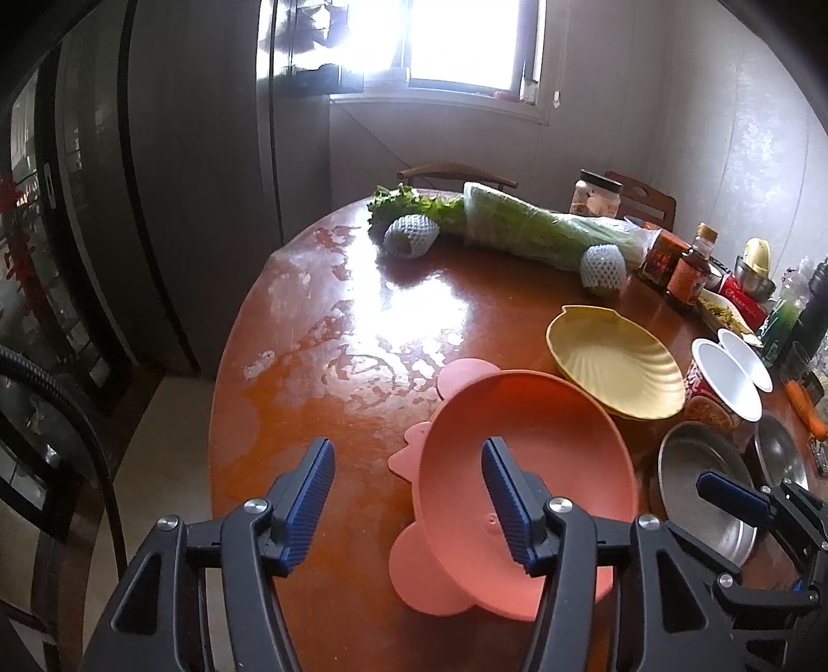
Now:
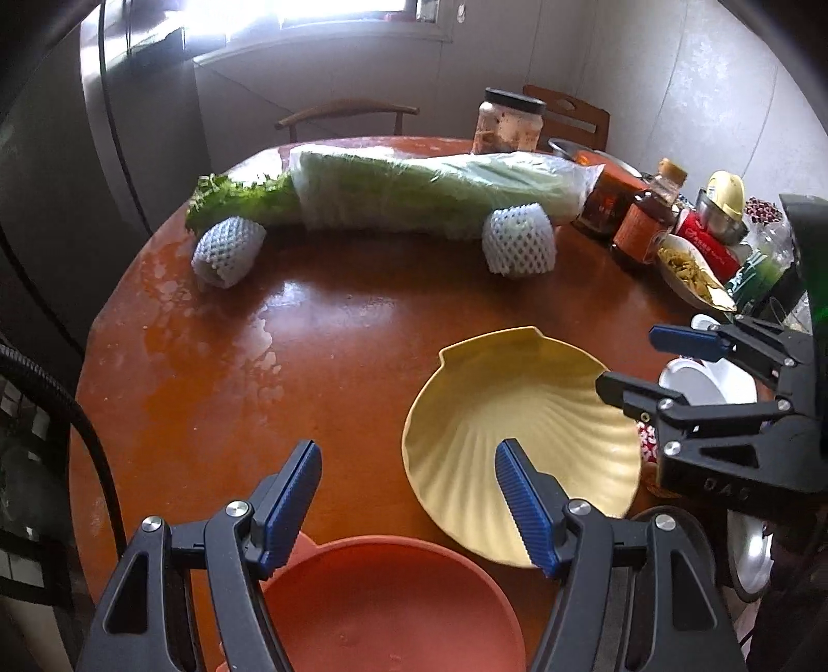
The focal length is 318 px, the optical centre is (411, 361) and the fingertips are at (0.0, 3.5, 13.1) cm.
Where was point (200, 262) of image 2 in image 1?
[395, 234]
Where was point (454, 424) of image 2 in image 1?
[569, 351]
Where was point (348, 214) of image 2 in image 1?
[495, 236]
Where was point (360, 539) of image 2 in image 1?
[531, 373]
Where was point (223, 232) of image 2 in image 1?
[415, 220]
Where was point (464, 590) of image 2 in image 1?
[590, 425]
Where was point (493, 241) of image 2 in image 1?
[588, 265]
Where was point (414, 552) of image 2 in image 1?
[562, 389]
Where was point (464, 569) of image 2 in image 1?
[592, 406]
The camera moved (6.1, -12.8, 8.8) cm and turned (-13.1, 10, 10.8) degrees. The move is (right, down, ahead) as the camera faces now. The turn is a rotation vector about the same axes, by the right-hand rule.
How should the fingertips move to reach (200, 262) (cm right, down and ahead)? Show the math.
Match in image 1: (395, 234)
Lens distortion: too large to triangulate
Depth ~ 20.2 cm
Right of the camera ~ -16.7 cm
Down from the camera ~ -7.8 cm
From the fingertips = (right, down, depth) - fingertips = (-16.7, -7.8, 20.2) - (0.0, 3.5, 13.1) = (-16.7, -11.3, 7.1) cm
If I closed now, would that point be between the fingertips? no
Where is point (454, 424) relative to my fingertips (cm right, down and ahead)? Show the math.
Match in image 1: (569, 351)
Lens distortion: small
Corrected for the turn = (569, 351) rotated by (13.1, -10, -10.8) degrees = (499, 256)
Parallax in y = 256 - 424 = -168 px
Pixels from centre = 256 - 361 = -105 px
Depth = (focal length * move down - pixels from centre * move ahead) / parallax = (318 * (-12.8) - (-105) * 8.8) / (-168) = (-4070.4 - (-924)) / (-168) = -3146.4 / (-168) = 18.7 cm
Right of the camera = (x - centre x) * depth / focal length = (454 - 411) * 18.7 / 318 = 2.5 cm
Down from the camera = (y - centre y) * depth / focal length = (424 - 361) * 18.7 / 318 = 3.7 cm
From the fingertips = (right, down, depth) - fingertips = (2.5, 3.7, 18.7) - (0.0, 3.5, 13.1) = (2.5, 0.2, 5.6) cm
If I closed now, would that point be between the fingertips? no
